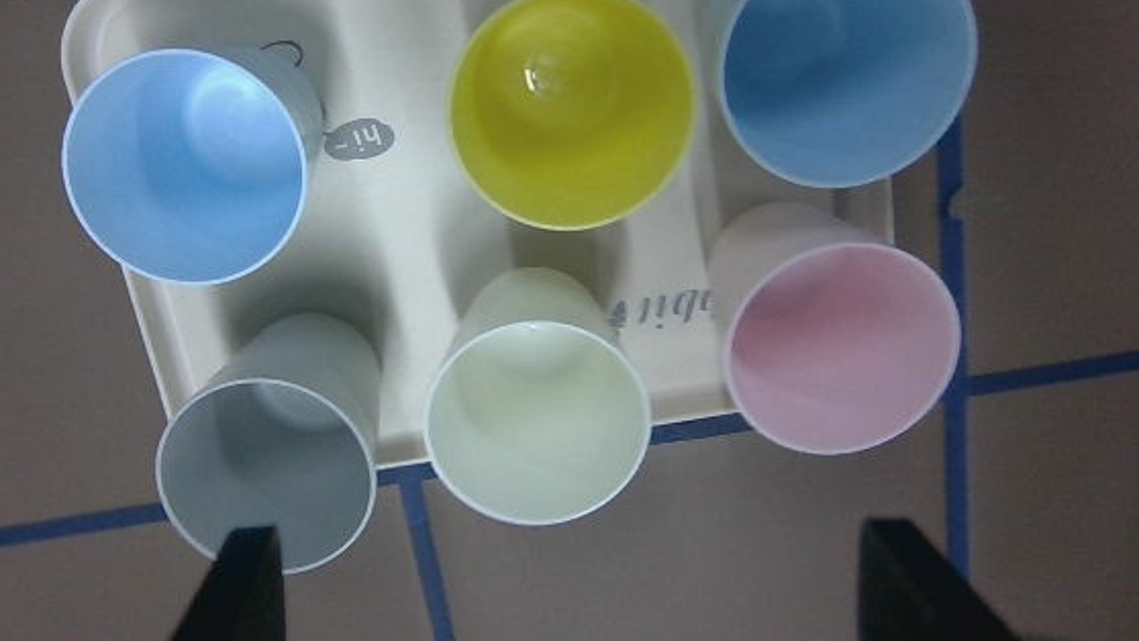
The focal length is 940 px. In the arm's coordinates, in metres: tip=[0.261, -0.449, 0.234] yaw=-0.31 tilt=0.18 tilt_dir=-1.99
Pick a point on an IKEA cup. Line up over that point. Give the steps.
IKEA cup: at (188, 143)
Where the gripper would land: (532, 186)
Offset right in the picture: about -0.133 m
Offset up in the picture: about 0.022 m
Picture right, in the arm's axes = (cos(yaw), sin(yaw)) = (cos(-0.31), sin(-0.31)) = (0.952, -0.305)
Picture up, in the arm's axes = (-sin(yaw), cos(yaw)) = (0.305, 0.952)
Move = offset right * picture right + offset up * picture up = -0.133 * (0.952, -0.305) + 0.022 * (0.305, 0.952) = (-0.120, 0.062) m
New position = tip + move = (0.261, -0.449) + (-0.120, 0.062) = (0.141, -0.387) m
Distance to move = sqrt((-0.120)^2 + 0.062^2) = 0.135 m
Lined up before the move (within 0.02 m)? 0.135 >= 0.02, so no
